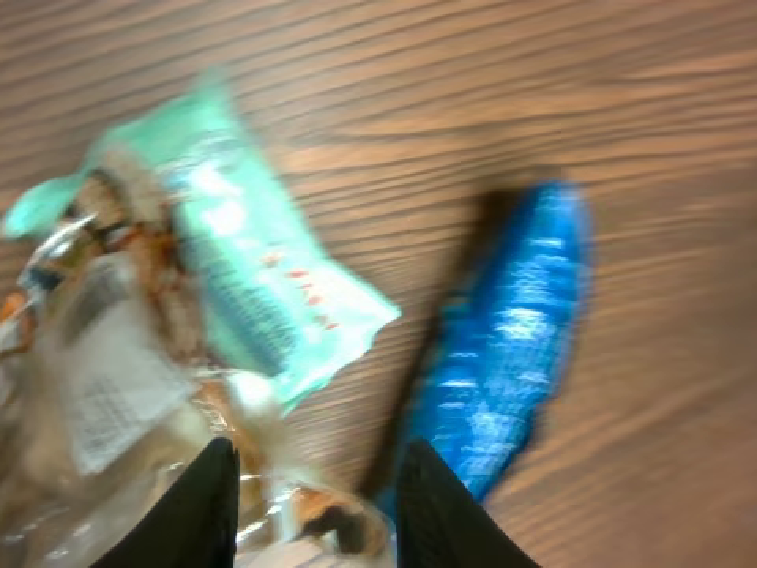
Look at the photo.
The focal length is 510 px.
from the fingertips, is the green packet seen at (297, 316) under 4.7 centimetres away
nope
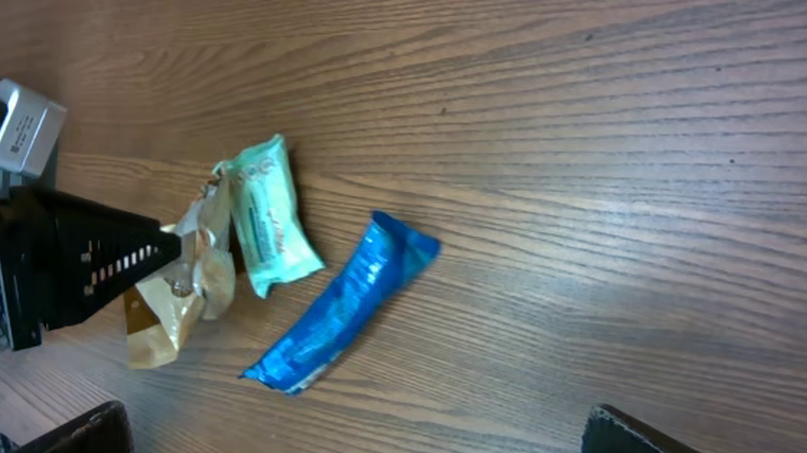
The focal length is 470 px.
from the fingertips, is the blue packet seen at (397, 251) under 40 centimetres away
yep
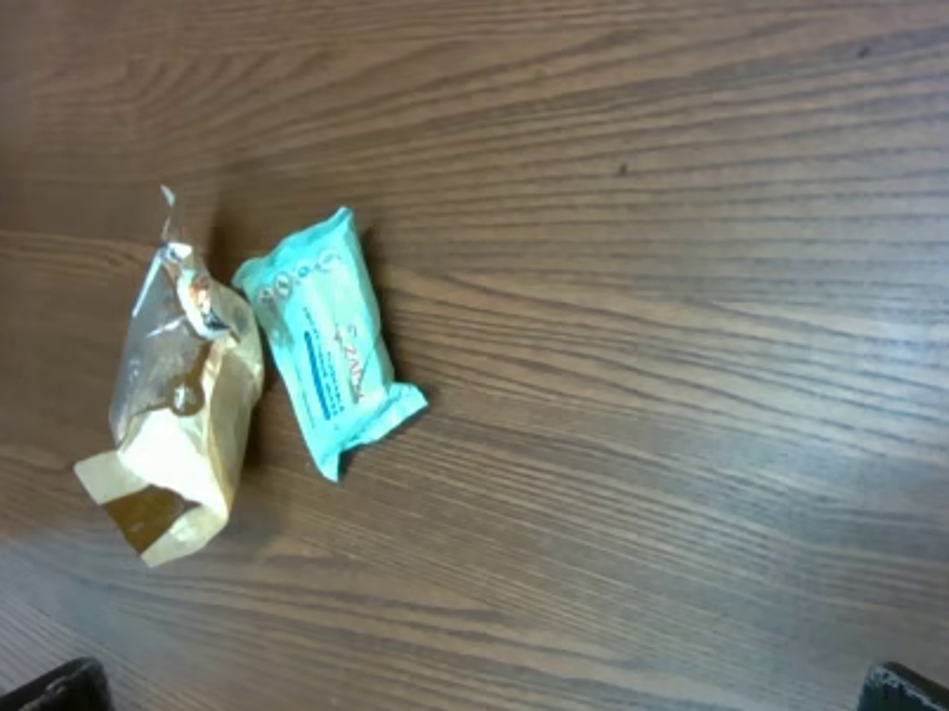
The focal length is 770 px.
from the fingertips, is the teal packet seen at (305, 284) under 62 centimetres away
yep
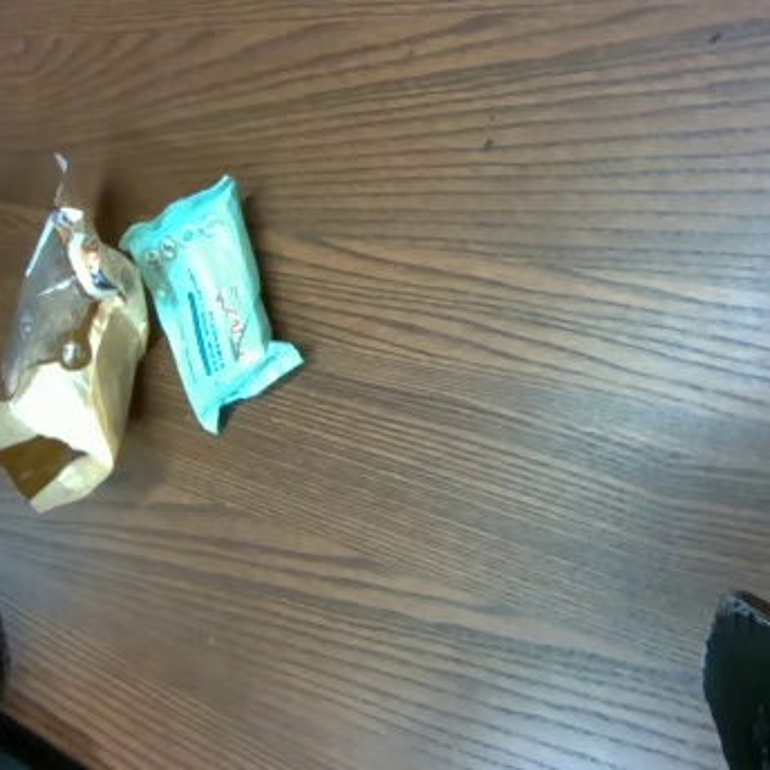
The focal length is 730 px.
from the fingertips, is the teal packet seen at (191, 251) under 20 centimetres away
nope
